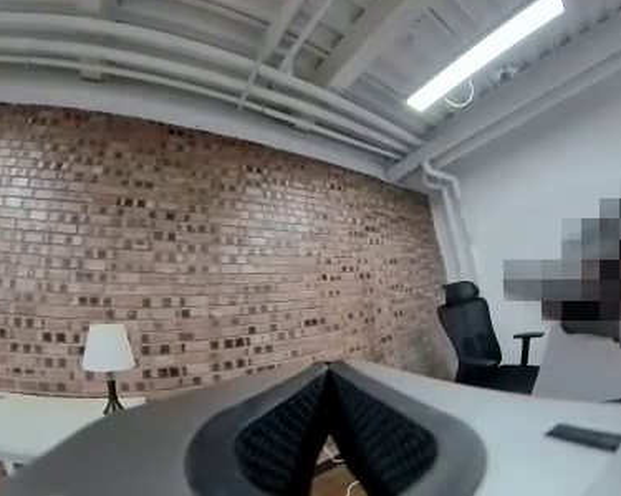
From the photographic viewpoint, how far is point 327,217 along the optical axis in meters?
1.899

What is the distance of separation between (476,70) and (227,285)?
76.61 inches

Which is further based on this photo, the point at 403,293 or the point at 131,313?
the point at 403,293

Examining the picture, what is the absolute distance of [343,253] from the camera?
1.892 meters

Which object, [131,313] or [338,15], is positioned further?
[338,15]

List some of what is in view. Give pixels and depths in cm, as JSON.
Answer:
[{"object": "office chair", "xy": [476, 339], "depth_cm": 152.5}]

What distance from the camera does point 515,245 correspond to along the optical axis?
202.3cm

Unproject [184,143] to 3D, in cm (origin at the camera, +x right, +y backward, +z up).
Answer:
(-80.2, -140.9, 66.6)

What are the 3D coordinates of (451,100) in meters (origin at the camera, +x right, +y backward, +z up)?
(1.410, -2.061, 1.481)

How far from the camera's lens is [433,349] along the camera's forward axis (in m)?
2.204

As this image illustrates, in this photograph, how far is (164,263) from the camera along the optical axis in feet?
3.916

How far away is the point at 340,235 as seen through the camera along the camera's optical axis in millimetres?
1927

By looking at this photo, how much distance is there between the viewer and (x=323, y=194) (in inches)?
76.76

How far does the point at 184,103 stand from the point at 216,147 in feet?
1.341

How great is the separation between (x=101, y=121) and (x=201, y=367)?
1.536 m

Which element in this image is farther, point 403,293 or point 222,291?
point 403,293

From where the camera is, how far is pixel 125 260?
1083mm

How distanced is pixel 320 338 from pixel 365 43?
190.1 centimetres
